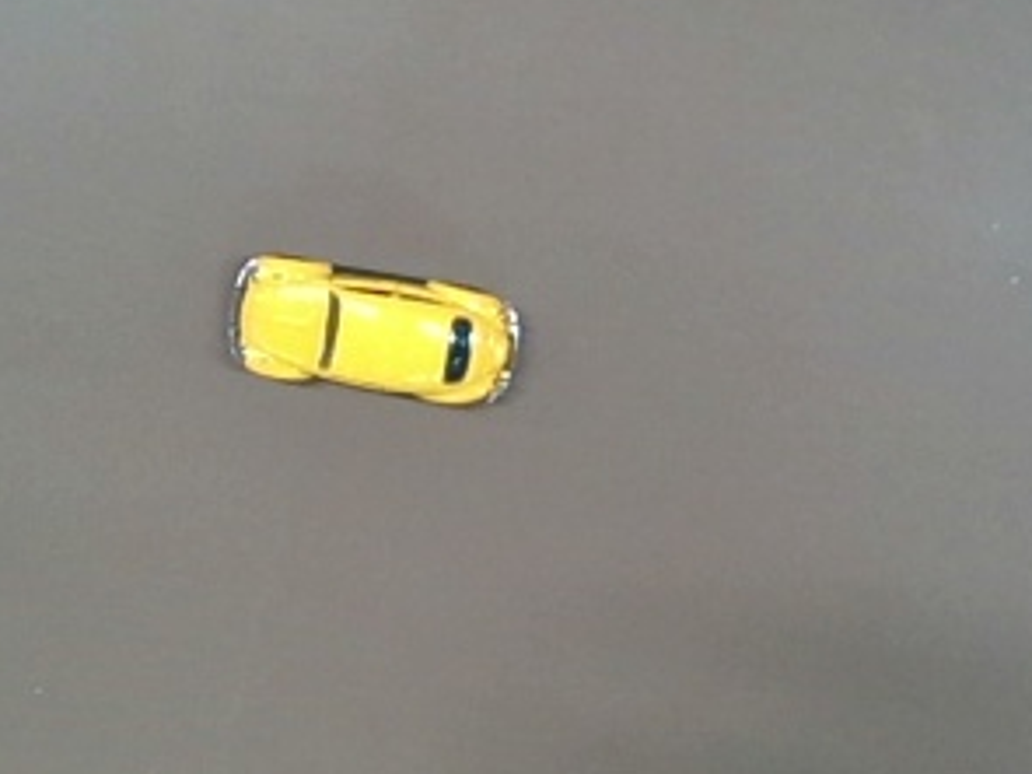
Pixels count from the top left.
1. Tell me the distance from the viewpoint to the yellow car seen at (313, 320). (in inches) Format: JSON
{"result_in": 20.3}
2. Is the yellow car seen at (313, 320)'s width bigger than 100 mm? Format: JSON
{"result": false}
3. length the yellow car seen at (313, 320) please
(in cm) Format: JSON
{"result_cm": 11.3}
